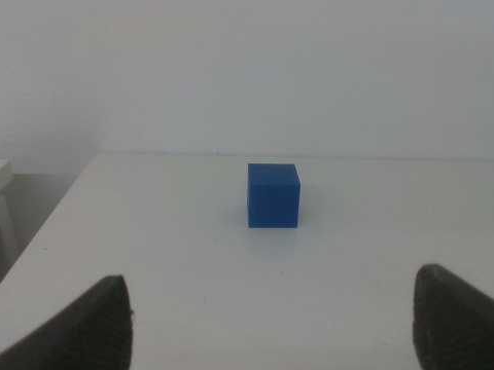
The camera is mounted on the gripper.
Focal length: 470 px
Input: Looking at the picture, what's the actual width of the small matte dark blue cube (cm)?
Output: 5.2
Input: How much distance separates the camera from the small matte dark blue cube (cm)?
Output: 47.0
